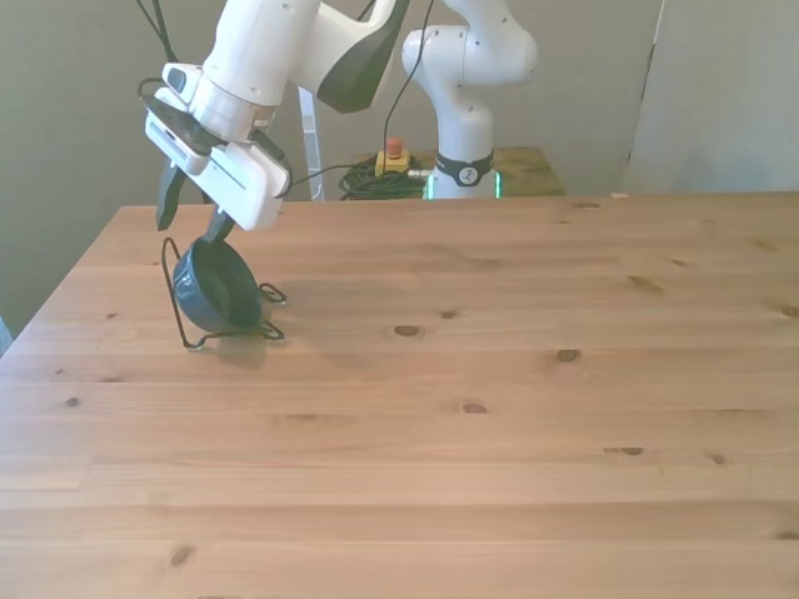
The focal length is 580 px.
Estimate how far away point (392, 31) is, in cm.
65.6
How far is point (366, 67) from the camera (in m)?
0.627
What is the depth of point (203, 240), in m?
0.668
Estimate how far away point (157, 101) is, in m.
0.654
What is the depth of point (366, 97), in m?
0.650
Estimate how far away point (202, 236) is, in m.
0.668
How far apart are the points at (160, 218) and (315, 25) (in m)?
0.297
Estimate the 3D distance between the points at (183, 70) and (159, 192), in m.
0.156
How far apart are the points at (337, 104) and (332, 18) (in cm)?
9.1
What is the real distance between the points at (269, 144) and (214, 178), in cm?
7.9
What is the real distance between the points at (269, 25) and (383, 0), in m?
0.179
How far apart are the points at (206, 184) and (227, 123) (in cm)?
8.4
